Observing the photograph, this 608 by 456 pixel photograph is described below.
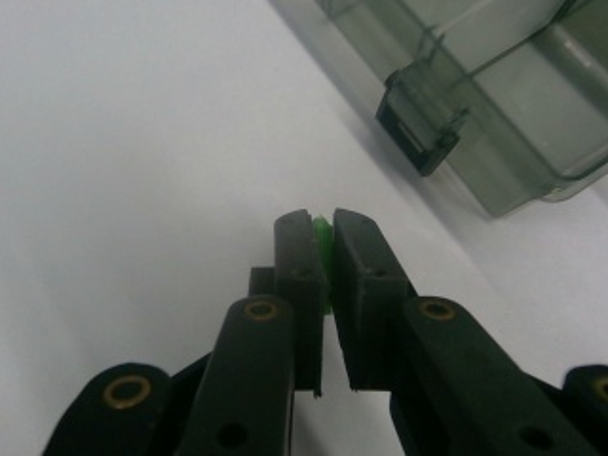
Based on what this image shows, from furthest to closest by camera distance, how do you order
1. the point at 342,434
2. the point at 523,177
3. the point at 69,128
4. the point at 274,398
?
the point at 69,128, the point at 342,434, the point at 523,177, the point at 274,398

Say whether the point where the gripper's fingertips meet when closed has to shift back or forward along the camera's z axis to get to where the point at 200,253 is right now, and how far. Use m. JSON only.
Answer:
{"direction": "forward", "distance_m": 0.026}

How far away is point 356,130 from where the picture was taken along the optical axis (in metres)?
0.147

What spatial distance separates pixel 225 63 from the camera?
0.156 metres

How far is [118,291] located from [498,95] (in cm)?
14.6

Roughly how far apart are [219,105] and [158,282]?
0.068 metres

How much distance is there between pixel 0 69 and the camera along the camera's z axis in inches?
6.30

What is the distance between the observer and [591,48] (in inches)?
5.65

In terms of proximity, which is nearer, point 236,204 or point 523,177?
point 523,177

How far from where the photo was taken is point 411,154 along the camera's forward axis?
132 mm

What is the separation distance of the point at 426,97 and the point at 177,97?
9.1 centimetres

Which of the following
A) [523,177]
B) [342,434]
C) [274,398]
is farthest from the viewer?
[342,434]

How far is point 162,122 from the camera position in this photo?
151mm

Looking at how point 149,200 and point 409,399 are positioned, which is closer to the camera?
point 409,399

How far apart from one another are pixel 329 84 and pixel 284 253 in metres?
0.090

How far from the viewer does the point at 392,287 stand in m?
0.074

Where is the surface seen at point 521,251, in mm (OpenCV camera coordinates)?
(69, 8, 134)

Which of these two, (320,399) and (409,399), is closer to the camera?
(409,399)

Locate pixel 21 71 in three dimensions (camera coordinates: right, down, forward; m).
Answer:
(-0.114, -0.063, 0.159)

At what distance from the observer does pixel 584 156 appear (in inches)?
5.49

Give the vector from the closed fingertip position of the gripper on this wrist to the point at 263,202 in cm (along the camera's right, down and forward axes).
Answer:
(-1.7, -1.5, 3.0)

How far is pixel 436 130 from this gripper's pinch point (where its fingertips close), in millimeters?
47

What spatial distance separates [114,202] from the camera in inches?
5.69

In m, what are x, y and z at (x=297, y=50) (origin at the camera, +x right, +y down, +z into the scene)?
(-0.003, -0.067, 0.156)

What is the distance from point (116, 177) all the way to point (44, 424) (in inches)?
3.37

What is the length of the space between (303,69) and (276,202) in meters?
0.052

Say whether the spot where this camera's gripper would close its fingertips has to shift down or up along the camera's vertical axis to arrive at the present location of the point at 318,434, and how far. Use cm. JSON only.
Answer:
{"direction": "down", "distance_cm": 5.6}
